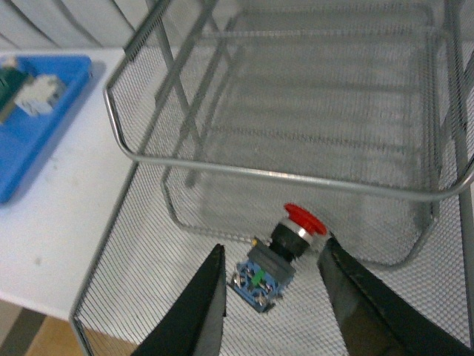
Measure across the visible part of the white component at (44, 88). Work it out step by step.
Actual size ≈ 8.9 cm
Edge pixels: (26, 112), (56, 75)
Apparent size = √((56 - 26)² + (112 - 75)²) = 48 px
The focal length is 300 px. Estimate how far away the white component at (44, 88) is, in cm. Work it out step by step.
Depth = focal length · actual size / apparent size = 300 · 8.9 / 48 = 55.6 cm
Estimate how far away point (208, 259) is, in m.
0.09
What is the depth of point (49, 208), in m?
0.42
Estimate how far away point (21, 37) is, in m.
0.61
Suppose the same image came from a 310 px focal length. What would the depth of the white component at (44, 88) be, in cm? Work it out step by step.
Depth = focal length · actual size / apparent size = 310 · 8.9 / 48 = 57.5 cm
